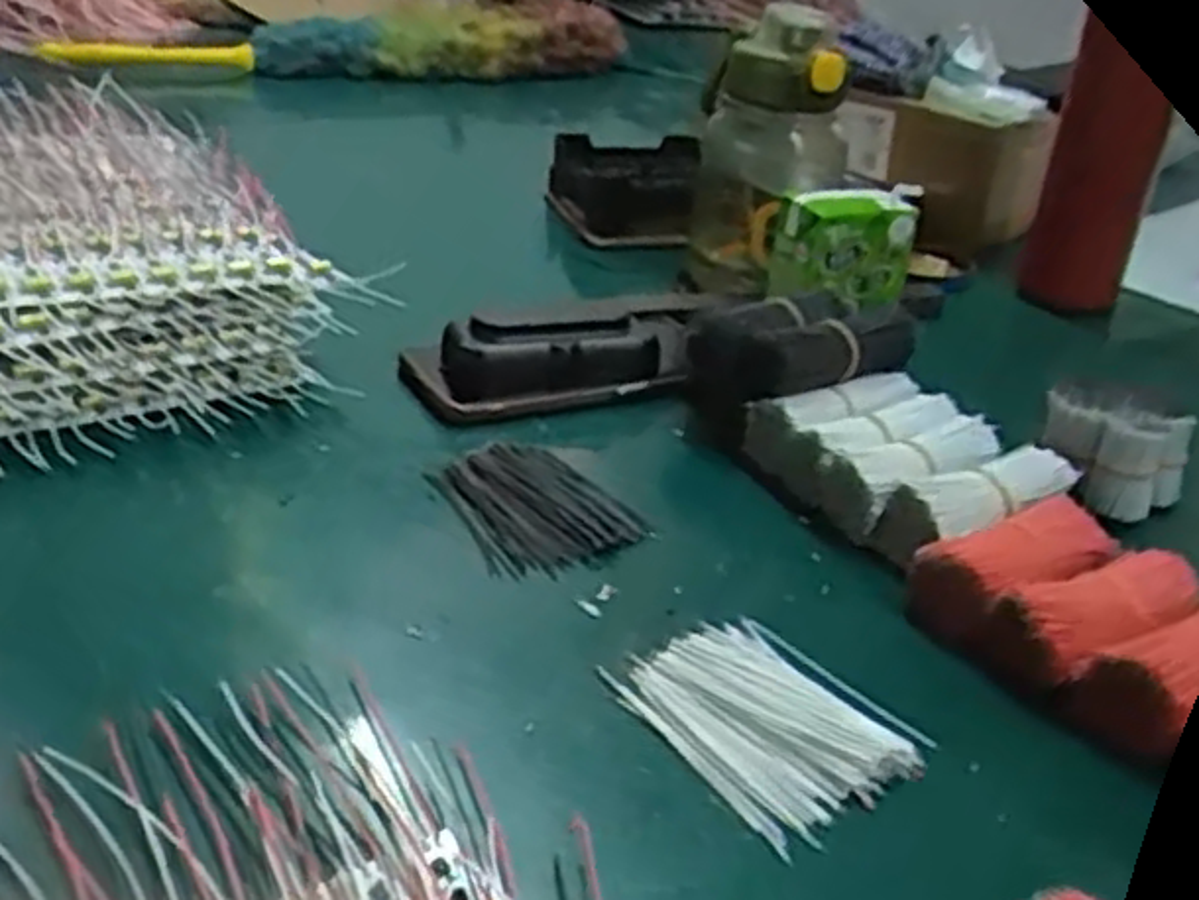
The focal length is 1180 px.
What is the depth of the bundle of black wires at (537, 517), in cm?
49.6
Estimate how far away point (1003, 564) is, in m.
0.435
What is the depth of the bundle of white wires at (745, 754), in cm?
38.9
